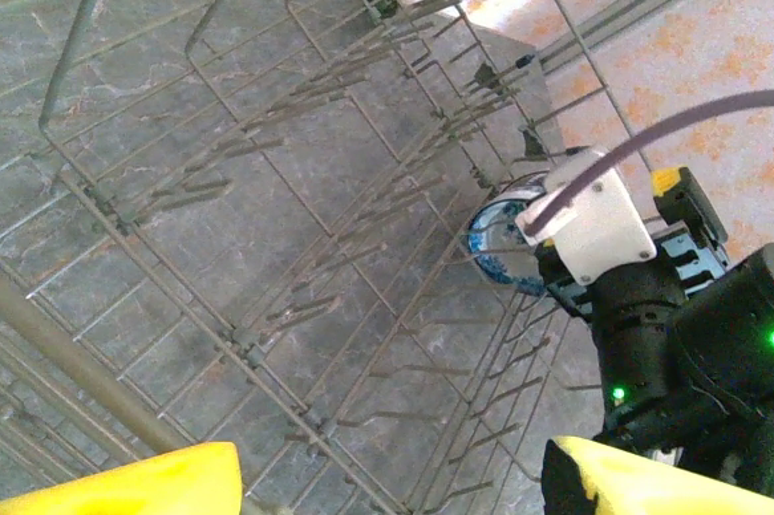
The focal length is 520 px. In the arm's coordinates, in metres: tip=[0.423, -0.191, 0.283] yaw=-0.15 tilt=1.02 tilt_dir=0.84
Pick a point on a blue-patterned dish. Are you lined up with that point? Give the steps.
Blue-patterned dish: pixel (491, 230)
Spot straight below the gripper: (72, 462)
Offset right in the image ≈ 0.307 m
Offset up in the image ≈ 0.206 m
Image right, in the arm's axes = (cos(yaw), sin(yaw)) = (cos(-0.15), sin(-0.15)) = (0.989, -0.149)
Image up, in the arm's axes = (-sin(yaw), cos(yaw)) = (0.149, 0.989)
Move = offset right * image right + offset up * image up = 0.307 * (0.989, -0.149) + 0.206 * (0.149, 0.989) = (0.334, 0.158) m
Goal = tip + move = (0.423, -0.191) + (0.334, 0.158) = (0.757, -0.033) m
Distance to move = sqrt(0.334^2 + 0.158^2) = 0.369 m
Lined up (within 0.02 m)? 0.369 >= 0.02, so no
